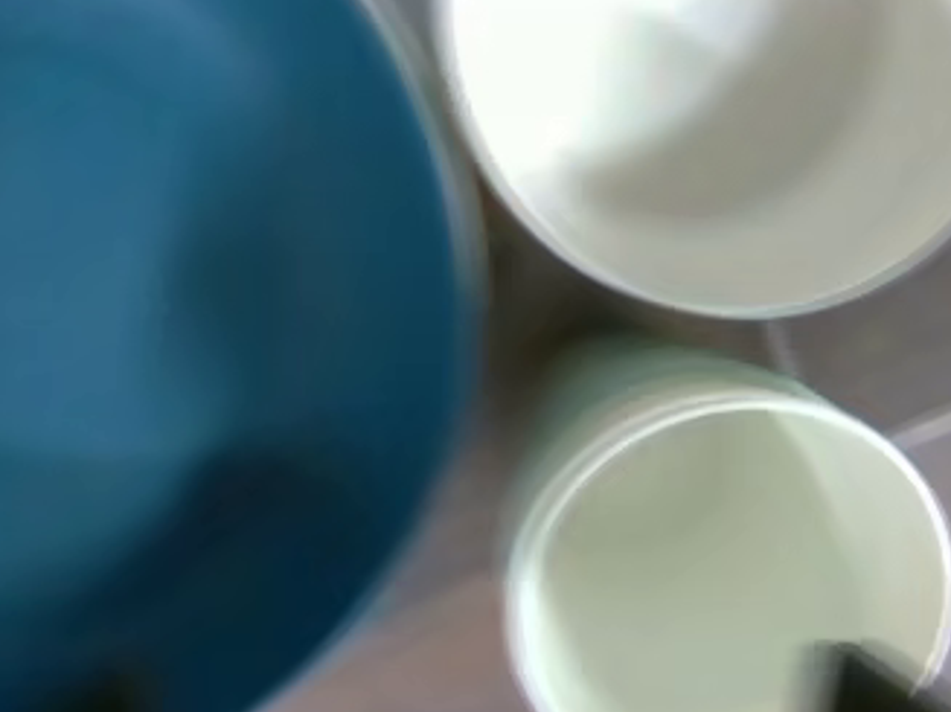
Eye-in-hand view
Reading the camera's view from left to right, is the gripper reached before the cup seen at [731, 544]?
Yes.
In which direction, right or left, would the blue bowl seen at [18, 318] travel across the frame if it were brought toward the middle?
Right.
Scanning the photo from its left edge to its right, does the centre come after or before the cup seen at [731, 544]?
Before.
